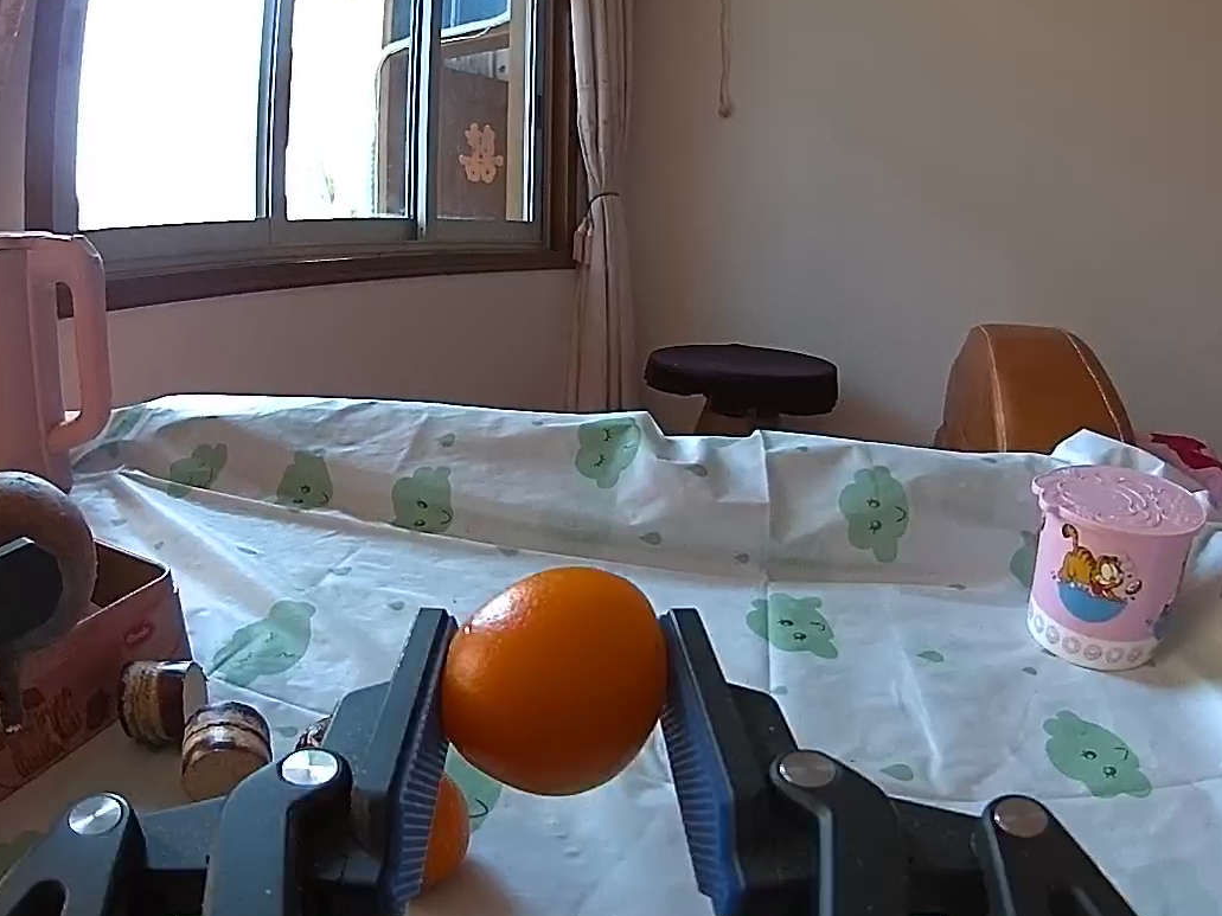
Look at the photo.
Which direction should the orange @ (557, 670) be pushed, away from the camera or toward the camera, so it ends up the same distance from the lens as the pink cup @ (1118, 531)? away from the camera
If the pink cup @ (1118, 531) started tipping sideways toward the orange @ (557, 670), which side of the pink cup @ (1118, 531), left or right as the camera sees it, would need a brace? left
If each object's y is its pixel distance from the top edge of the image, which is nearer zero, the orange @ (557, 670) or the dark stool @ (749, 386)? the dark stool
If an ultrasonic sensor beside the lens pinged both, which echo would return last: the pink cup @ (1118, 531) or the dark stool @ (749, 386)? the dark stool
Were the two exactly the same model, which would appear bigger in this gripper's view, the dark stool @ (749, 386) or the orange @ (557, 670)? the orange
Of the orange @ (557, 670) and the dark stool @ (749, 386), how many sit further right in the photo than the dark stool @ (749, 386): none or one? none
